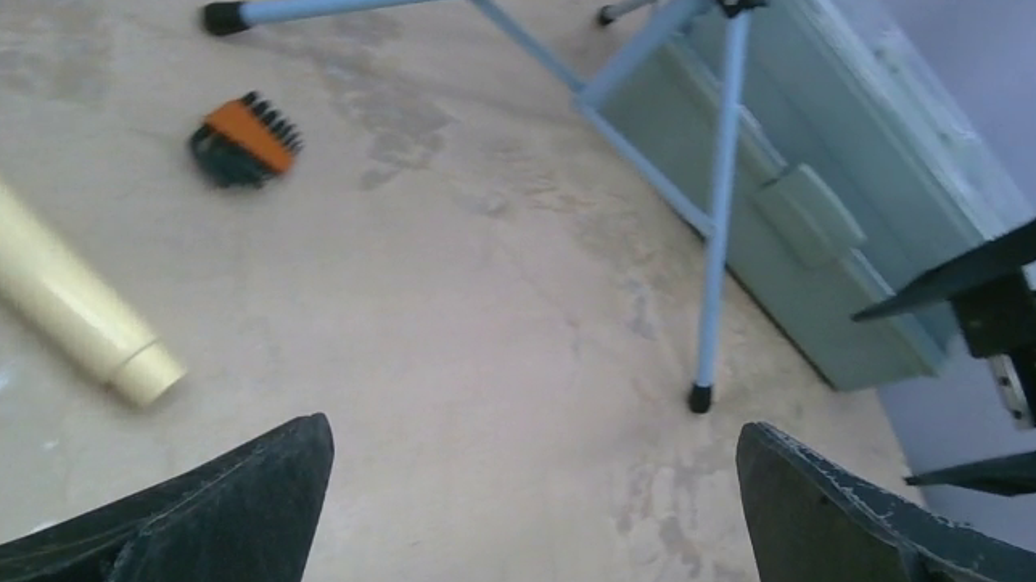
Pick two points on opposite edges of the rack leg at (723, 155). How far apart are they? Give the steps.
Physical size ≈ 30.1 cm
Endpoints: (698, 413), (738, 15)
Size in pixels = sqrt((738 - 698)^2 + (413 - 15)^2) = 400 px
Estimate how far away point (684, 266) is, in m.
0.659
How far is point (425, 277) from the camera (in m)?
0.462
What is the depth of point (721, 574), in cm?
52.2
